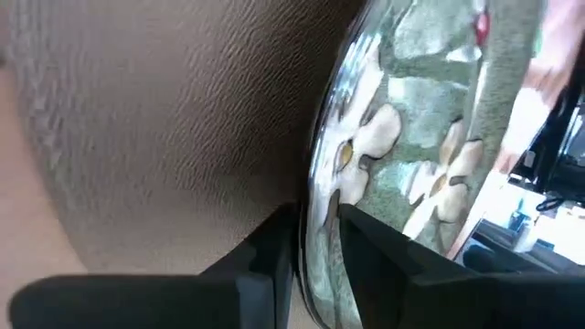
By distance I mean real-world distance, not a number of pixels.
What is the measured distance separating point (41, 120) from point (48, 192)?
0.057ft

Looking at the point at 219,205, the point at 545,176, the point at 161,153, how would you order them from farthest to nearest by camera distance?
the point at 545,176, the point at 219,205, the point at 161,153

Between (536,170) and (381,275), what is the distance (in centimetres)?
76.9

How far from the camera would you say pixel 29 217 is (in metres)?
0.07

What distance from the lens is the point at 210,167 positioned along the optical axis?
97mm

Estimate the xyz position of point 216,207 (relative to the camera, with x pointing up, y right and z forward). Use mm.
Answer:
(-14, -28, 105)

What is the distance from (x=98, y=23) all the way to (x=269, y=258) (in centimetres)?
6.5

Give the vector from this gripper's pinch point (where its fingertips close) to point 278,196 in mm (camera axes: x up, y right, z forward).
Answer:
(7, -17, 13)

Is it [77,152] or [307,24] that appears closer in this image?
[77,152]

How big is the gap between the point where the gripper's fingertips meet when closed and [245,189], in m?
0.03

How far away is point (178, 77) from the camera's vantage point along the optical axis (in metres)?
0.08

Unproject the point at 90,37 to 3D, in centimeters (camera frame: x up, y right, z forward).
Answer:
(2.9, -4.6, 6.6)

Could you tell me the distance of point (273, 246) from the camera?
0.07 m

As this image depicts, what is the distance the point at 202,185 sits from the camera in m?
0.10

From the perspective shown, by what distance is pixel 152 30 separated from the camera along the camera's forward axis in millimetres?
73

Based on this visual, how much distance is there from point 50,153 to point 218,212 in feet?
0.17

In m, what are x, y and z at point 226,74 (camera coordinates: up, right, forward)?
(0.028, -0.021, 0.090)

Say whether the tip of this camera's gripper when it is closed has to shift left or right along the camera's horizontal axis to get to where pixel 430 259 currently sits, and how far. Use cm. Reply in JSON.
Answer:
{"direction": "right", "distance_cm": 2.0}

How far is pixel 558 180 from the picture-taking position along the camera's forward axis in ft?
2.13

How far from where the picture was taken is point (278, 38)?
0.318 feet

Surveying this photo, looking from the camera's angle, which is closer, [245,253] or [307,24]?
[245,253]

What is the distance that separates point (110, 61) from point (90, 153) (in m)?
0.02

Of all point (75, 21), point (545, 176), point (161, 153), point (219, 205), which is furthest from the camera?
point (545, 176)

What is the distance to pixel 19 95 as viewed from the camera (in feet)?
0.20

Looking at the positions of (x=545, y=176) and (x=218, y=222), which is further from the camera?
(x=545, y=176)

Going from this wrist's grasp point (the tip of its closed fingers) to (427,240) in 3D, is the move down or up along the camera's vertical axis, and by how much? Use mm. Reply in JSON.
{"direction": "down", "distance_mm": 32}

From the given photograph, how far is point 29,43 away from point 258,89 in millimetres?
57
